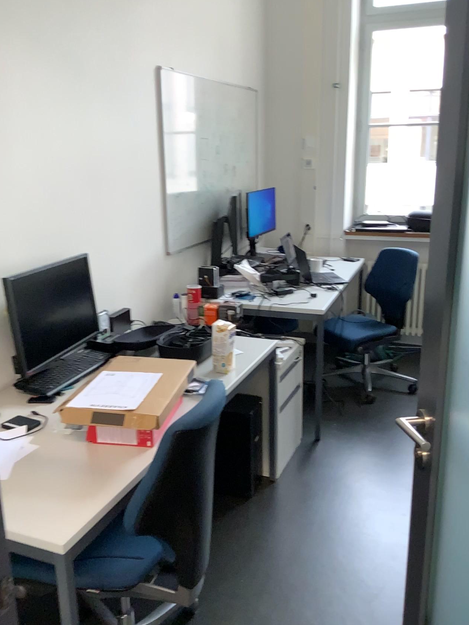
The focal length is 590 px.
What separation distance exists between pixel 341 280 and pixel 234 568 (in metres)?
2.14

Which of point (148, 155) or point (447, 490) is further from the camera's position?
point (148, 155)

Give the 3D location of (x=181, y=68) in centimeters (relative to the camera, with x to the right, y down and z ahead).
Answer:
(-30, -138, 332)

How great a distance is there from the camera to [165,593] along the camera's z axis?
2055 millimetres

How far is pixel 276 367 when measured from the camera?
114 inches

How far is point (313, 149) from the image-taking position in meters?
4.63

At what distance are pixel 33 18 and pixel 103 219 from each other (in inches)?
35.3

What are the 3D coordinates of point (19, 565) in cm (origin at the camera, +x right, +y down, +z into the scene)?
(-60, 70, 166)

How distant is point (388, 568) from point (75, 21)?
8.37 ft

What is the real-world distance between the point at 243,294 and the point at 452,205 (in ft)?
8.12

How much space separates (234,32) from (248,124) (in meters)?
0.64

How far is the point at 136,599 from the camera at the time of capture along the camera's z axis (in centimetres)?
218

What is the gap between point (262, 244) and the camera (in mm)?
4581

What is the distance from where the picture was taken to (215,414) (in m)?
1.64

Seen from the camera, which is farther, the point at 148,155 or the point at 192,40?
the point at 192,40

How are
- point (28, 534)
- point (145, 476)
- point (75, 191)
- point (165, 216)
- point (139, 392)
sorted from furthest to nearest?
1. point (165, 216)
2. point (75, 191)
3. point (139, 392)
4. point (145, 476)
5. point (28, 534)

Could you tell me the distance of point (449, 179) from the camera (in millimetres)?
1154

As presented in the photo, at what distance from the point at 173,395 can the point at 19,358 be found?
27.3 inches

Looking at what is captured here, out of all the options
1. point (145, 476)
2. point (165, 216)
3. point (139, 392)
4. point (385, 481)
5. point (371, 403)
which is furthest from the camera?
point (371, 403)

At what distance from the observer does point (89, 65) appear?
8.40ft

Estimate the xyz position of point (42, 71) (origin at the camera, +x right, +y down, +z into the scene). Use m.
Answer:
(-0.75, -0.94, 2.28)

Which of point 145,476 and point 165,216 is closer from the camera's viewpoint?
point 145,476

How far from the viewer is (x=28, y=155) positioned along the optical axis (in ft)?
7.44
